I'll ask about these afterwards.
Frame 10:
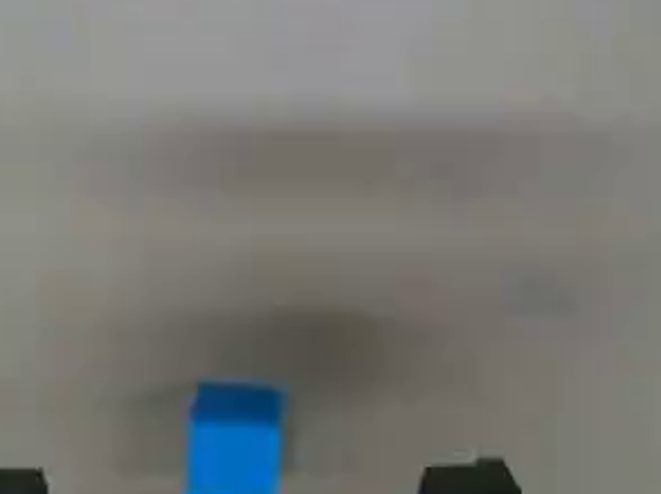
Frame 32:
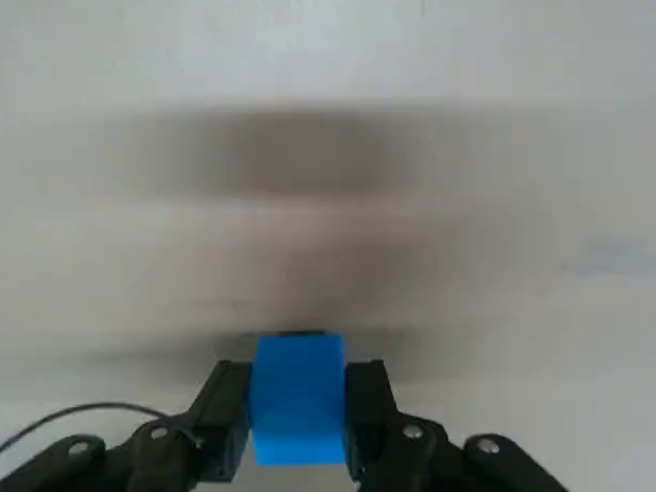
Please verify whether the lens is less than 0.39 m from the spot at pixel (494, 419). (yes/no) yes
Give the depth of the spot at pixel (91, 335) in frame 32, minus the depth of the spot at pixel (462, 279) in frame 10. -0.182 m
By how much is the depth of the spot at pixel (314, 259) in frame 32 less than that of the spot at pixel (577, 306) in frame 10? 0.198 m
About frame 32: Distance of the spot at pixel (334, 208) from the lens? 0.158 m
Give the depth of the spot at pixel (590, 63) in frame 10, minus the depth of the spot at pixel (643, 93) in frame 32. 0.191 m
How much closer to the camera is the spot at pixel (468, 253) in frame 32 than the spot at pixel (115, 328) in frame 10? 0.193 m
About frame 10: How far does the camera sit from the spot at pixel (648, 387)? 0.375 m
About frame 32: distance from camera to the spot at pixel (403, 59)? 0.140 m
